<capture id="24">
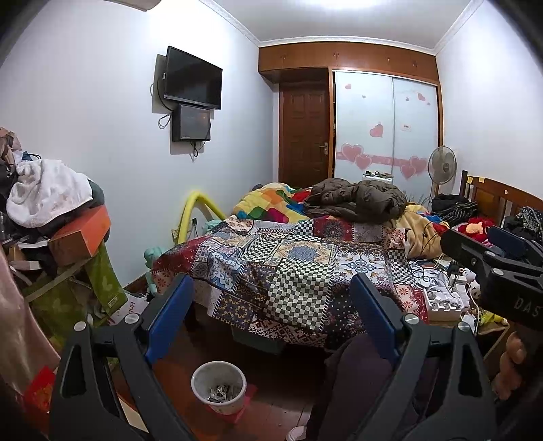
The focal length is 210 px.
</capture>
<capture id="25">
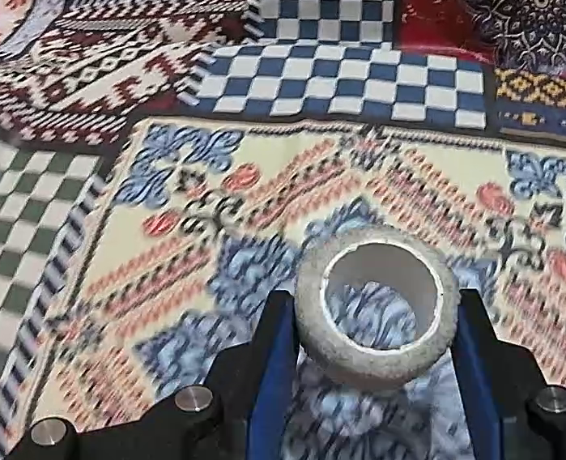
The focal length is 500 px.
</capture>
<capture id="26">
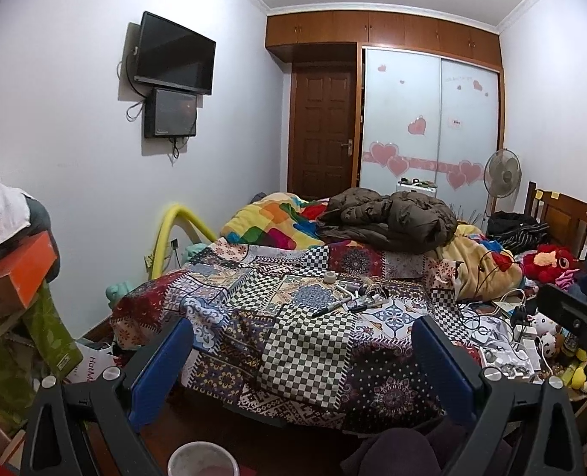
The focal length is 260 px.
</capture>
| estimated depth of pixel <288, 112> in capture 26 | 3.08 m |
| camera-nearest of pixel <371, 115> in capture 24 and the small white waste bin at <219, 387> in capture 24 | the small white waste bin at <219, 387> in capture 24 |
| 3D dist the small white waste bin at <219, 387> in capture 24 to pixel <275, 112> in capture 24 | 3.52 m |
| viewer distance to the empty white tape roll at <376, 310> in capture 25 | 0.17 m |
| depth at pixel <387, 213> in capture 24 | 0.87 m |
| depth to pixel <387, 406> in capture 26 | 0.46 m |
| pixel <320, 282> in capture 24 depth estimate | 0.64 m |
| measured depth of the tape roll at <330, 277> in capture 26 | 0.80 m |
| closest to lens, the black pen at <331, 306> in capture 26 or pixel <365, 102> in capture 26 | the black pen at <331, 306> in capture 26 |
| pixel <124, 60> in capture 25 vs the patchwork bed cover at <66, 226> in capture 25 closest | the patchwork bed cover at <66, 226> in capture 25 |
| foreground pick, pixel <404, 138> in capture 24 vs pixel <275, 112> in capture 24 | pixel <404, 138> in capture 24 |
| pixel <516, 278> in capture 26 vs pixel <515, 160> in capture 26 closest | pixel <516, 278> in capture 26 |
